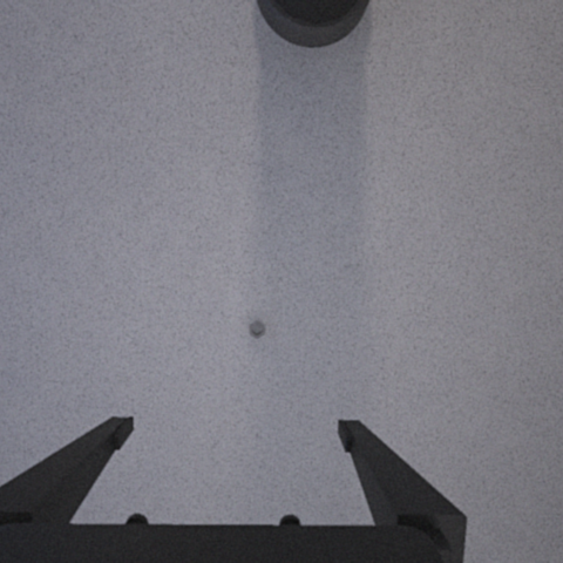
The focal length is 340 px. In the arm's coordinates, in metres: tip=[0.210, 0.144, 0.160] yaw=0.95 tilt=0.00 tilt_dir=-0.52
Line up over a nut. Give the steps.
Nut: at (257, 334)
Going straight down, the gripper lands at: (251, 333)
Error right in the image ≈ 0.005 m
Error up in the image ≈ -0.002 m
Image right, in the arm's axes = (cos(yaw), sin(yaw)) = (cos(0.95), sin(0.95)) = (0.582, 0.813)
Image up, in the arm's axes = (-sin(yaw), cos(yaw)) = (-0.813, 0.582)
Move = error right · image right + error up · image up = 0.005 · (0.582, 0.813) + (-0.002) · (-0.813, 0.582) = (0.005, 0.003) m
New position = tip + move = (0.210, 0.144) + (0.005, 0.003) = (0.215, 0.147) m
Distance to move = √(0.005² + 0.003²) = 0.006 m
Already lined up (within 0.02 m)? 0.006 < 0.02, so yes
